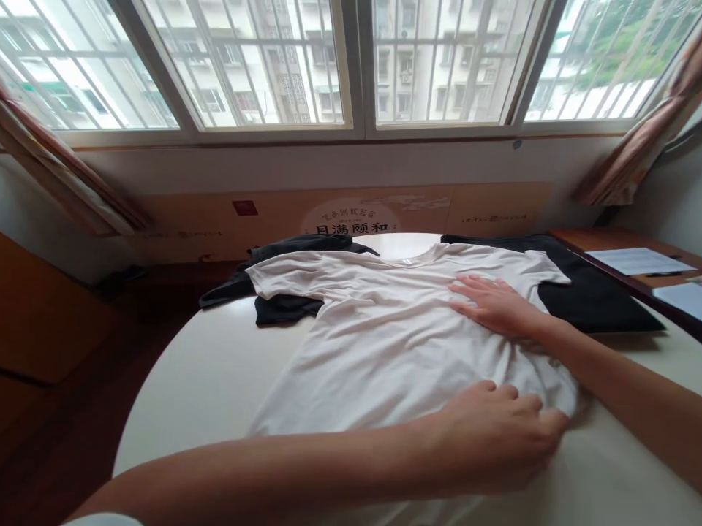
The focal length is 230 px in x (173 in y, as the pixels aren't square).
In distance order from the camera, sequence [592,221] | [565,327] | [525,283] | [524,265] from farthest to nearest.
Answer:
[592,221] → [524,265] → [525,283] → [565,327]

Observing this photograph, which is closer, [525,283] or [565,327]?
[565,327]

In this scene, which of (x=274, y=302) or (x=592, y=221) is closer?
(x=274, y=302)

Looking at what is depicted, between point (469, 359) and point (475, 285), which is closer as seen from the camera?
point (469, 359)

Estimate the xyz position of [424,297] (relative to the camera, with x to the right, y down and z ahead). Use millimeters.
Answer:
(136, 84, 417)

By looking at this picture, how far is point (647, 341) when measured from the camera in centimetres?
29.6

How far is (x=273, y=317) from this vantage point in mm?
423

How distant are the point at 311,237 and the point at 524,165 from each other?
4.259 ft

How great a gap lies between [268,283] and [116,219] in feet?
4.096

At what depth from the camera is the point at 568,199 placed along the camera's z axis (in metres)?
1.234

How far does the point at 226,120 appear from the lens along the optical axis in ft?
4.640

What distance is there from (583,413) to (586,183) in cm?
159.1

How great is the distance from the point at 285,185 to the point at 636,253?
173.5 centimetres

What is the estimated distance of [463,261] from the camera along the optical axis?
48.6 centimetres

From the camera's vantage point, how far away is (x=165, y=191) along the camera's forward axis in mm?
1197

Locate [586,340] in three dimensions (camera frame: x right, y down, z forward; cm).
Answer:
(27.2, 12.0, 23.9)

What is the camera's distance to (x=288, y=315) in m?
0.419

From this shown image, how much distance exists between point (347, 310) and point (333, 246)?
0.718ft

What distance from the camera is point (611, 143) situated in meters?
1.015

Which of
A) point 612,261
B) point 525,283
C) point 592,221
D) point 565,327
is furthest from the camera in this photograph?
point 592,221

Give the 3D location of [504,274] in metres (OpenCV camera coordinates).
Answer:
(0.299, 0.030, 0.422)

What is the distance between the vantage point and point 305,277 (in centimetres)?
47.3

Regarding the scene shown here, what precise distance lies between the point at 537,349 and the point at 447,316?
0.421 feet
